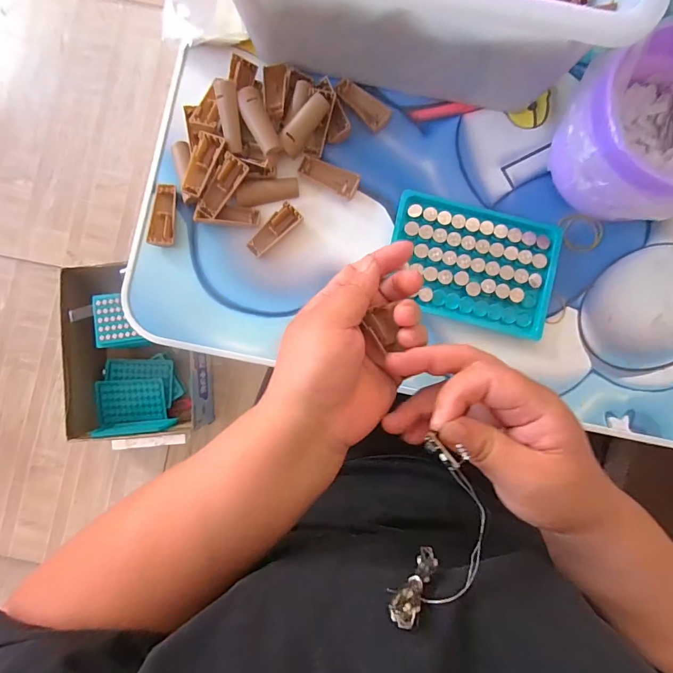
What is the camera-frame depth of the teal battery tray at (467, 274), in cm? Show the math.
Opposite edges: (392, 238), (555, 278)
True size across the line of sight ≈ 13.3 cm
Apparent size = √((555 − 392)² + (278 − 238)²) = 168 px
Focal length ≈ 410 px
Depth = focal length × true size / apparent size = 410 × 13.3 / 168 = 32.5 cm
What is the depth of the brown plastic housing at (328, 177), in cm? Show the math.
Opposite edges: (299, 165), (357, 189)
True size across the line of sight ≈ 5.1 cm
Apparent size = √((357 − 299)² + (189 − 165)²) = 63 px
Depth = focal length × true size / apparent size = 410 × 5.1 / 63 = 33.2 cm
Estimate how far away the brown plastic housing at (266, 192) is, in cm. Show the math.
Opposite edges: (234, 195), (299, 188)
True size across the line of sight ≈ 5.2 cm
Apparent size = √((299 − 234)² + (195 − 188)²) = 65 px
Depth = focal length × true size / apparent size = 410 × 5.2 / 65 = 32.8 cm
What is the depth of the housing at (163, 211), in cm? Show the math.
Opposite edges: (164, 184), (159, 246)
True size across the line of sight ≈ 5.0 cm
Apparent size = √((164 − 159)² + (246 − 184)²) = 62 px
Depth = focal length × true size / apparent size = 410 × 5.0 / 62 = 33.1 cm
